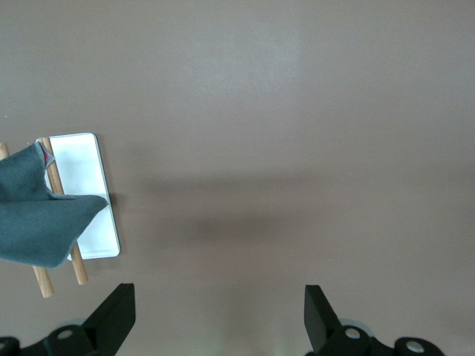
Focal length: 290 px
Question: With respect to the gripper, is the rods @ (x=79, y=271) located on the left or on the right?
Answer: Left

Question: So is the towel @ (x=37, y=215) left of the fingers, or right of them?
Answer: Left

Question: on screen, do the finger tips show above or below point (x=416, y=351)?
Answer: Above

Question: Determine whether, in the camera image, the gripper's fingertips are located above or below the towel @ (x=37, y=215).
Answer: Below

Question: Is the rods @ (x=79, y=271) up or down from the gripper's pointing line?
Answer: Down

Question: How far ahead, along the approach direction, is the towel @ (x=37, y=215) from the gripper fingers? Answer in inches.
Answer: Approx. 8.0 in

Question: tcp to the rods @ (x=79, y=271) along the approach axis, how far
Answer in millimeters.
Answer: Approx. 290 mm

